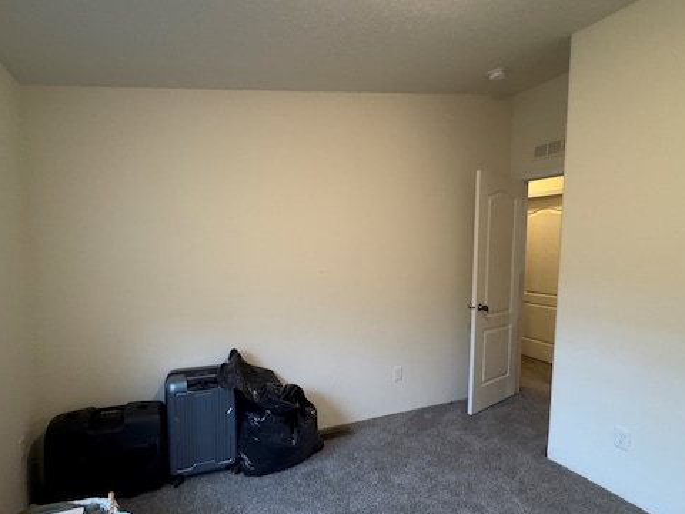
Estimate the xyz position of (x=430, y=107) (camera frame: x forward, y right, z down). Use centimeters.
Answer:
(315, 69, -119)

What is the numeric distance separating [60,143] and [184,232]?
2.88 ft

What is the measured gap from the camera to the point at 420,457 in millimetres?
2485

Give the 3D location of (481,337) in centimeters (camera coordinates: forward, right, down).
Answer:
(312, 112, 67)

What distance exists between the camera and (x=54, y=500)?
6.25 feet

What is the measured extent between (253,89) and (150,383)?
211cm

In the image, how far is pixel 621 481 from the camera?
212 cm

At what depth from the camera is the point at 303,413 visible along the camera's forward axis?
2.44m

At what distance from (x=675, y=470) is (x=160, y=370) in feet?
9.54

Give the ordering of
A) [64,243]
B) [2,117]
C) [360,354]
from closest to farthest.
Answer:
[2,117] < [64,243] < [360,354]

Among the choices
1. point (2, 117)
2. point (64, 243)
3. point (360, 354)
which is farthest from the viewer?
point (360, 354)

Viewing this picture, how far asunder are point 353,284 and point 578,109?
1.79 m

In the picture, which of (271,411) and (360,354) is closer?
(271,411)

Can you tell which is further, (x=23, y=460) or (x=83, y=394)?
(x=83, y=394)

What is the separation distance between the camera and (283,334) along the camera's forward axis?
2721 millimetres

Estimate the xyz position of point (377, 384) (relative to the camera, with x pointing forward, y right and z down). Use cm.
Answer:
(304, 27, 105)

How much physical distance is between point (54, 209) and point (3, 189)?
1.23 ft

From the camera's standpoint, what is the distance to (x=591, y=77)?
227 centimetres

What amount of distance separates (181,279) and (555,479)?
8.69 feet

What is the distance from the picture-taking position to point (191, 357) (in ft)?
8.13

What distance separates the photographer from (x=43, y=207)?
2.16 meters

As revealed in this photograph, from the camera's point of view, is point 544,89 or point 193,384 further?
point 544,89

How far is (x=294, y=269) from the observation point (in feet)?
9.02
